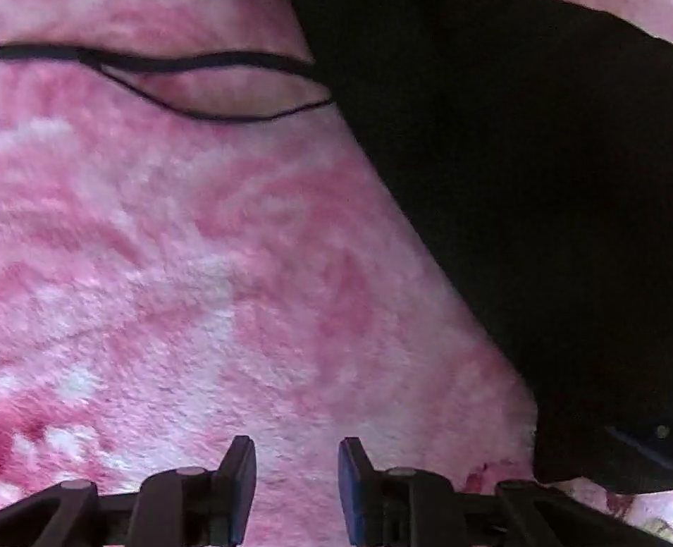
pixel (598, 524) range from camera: 7.6 centimetres
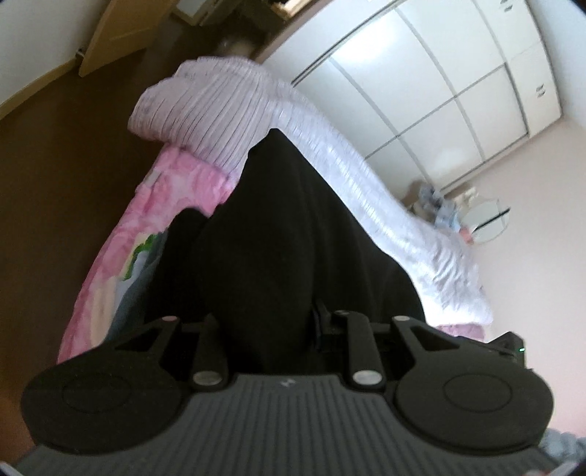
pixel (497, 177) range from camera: 203.0 centimetres
